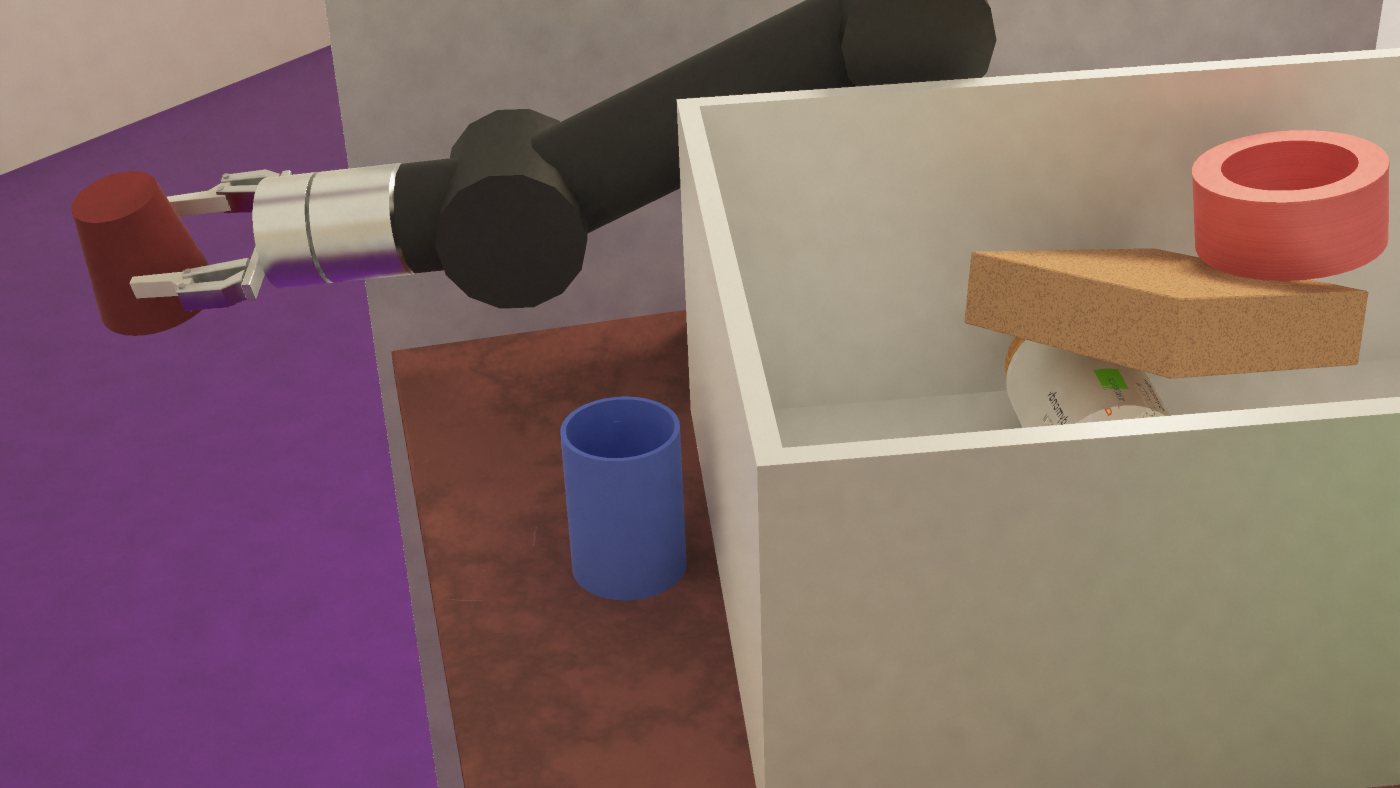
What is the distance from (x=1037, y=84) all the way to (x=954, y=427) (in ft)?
0.738

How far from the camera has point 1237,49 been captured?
5.070 ft

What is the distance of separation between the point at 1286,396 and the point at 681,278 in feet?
1.645

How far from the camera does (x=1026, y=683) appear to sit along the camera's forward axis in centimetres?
88.8

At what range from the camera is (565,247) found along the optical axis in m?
1.203

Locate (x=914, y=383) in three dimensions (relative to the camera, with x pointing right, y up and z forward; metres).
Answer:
(0.141, 0.007, 1.257)

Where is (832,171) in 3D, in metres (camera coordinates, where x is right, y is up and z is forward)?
(0.081, 0.136, 1.172)

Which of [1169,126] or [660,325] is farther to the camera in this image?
[660,325]

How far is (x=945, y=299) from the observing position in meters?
1.226

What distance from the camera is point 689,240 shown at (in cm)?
113.7

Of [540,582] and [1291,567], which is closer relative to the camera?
[1291,567]

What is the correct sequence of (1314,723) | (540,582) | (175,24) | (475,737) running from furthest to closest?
(175,24) → (540,582) → (475,737) → (1314,723)

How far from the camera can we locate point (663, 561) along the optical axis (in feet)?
3.574

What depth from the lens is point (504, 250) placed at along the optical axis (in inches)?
47.32

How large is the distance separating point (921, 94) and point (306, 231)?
0.399m

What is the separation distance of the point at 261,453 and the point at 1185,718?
2217 millimetres

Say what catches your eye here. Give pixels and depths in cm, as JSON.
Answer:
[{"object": "mug", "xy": [624, 497], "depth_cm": 105.7}, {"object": "cup", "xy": [131, 247], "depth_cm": 124.3}]

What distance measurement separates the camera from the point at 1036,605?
865 millimetres
